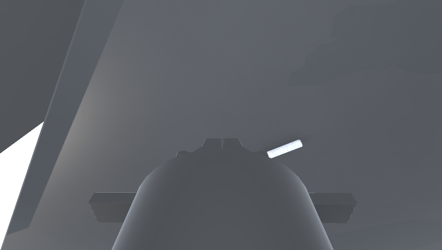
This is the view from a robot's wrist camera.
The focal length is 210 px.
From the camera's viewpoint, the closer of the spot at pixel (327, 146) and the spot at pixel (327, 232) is the spot at pixel (327, 146).
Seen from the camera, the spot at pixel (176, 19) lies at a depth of 5.1 inches.
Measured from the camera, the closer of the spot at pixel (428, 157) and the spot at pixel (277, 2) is the spot at pixel (277, 2).
